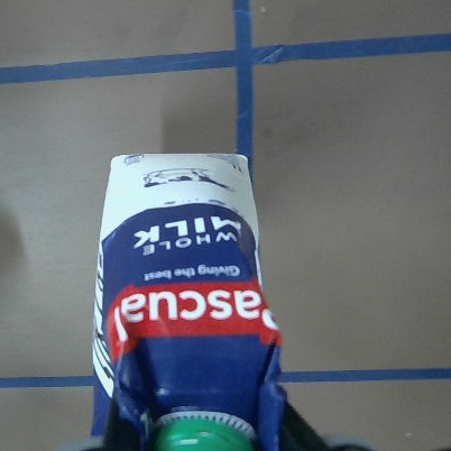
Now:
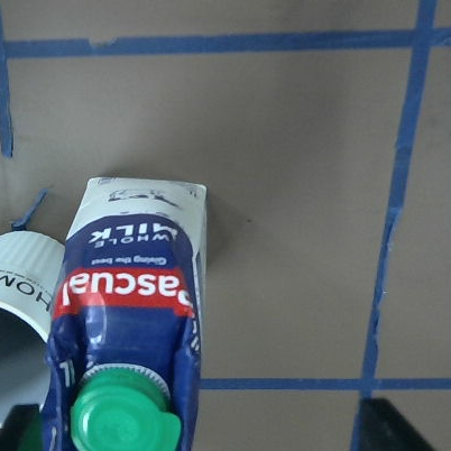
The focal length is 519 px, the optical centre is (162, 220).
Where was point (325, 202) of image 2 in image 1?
hidden
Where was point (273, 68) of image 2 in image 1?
[111, 92]
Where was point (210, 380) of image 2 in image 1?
hidden
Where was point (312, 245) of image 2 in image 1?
hidden
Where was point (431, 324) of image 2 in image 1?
[294, 319]
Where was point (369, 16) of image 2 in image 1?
[191, 40]
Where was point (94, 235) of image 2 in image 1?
moved
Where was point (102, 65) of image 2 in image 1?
out of view
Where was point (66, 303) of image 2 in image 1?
moved
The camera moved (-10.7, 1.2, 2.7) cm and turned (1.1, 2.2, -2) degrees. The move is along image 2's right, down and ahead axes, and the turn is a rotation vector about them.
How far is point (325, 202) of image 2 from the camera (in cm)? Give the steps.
In image 1: hidden, so can't triangulate
Estimated depth ≈ 33.2 cm
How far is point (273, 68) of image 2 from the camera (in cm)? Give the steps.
In image 1: (111, 92)
Lens distortion: small
With the camera's turn undone = (111, 92) rotated by (-1.1, -2.2, 2) degrees = (95, 100)
Disparity in x = 95 − 273 = -178 px
Pixels from centre = 95 − 162 = -67 px
Depth = (focal length × move right − pixels from centre × move ahead) ÷ disparity = (519 × (-10.7) − (-67) × 2.7) ÷ (-178) = (-5553.3 − (-180.9)) ÷ (-178) = -5372.4 ÷ (-178) = 30.2 cm
